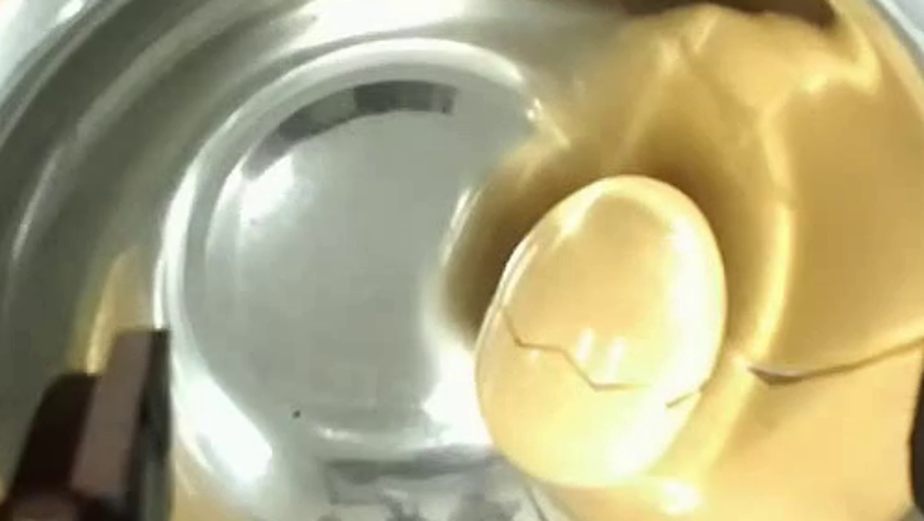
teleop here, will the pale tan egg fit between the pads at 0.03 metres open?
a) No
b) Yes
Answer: a) No
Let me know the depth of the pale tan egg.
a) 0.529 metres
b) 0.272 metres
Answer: b) 0.272 metres
